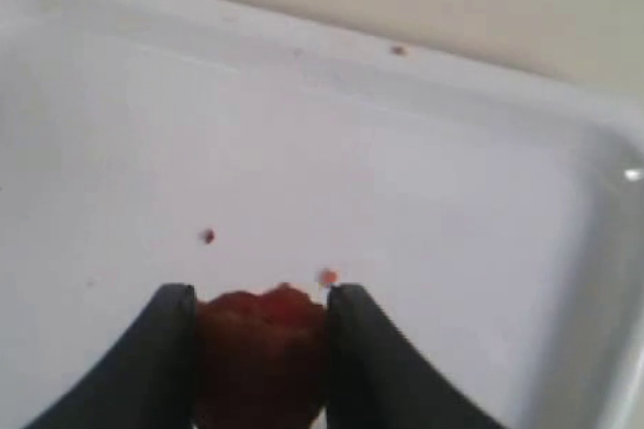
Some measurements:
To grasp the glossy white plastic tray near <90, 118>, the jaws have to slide left.
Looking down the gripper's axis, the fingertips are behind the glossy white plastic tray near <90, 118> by 7 centimetres.
